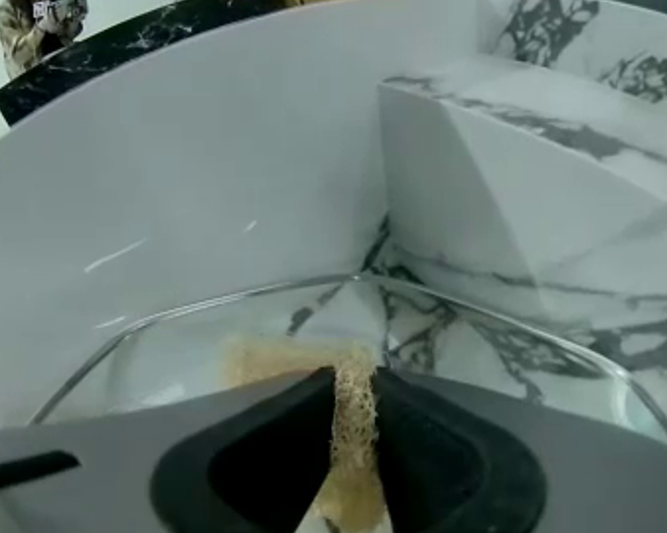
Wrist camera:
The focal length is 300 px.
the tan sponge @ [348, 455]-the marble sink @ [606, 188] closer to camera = The marble sink.
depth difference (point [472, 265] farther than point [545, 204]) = 56 mm.
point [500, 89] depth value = 101 mm.
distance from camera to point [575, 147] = 69 mm.
